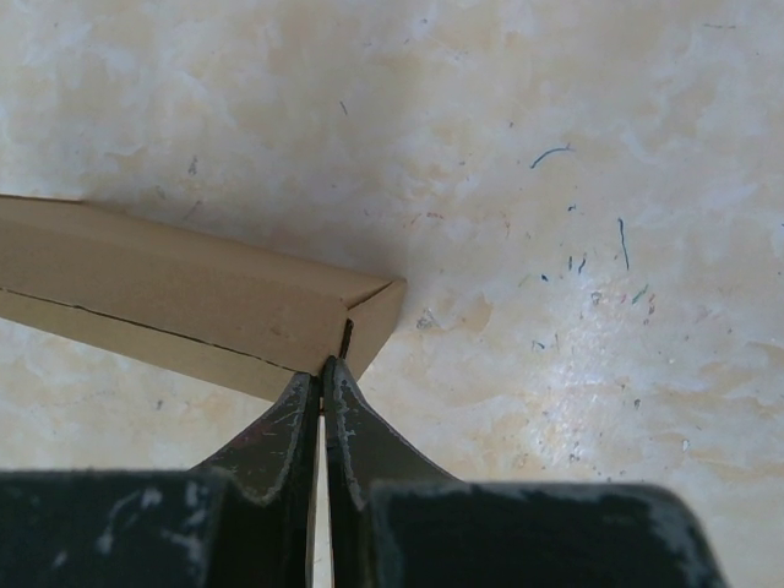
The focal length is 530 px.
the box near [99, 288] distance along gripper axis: 2.5 cm
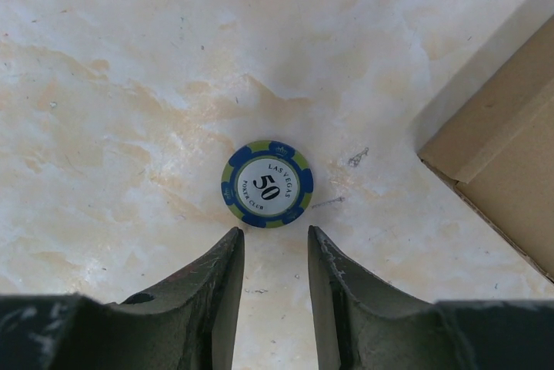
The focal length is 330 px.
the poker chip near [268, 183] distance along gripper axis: 1.3 cm
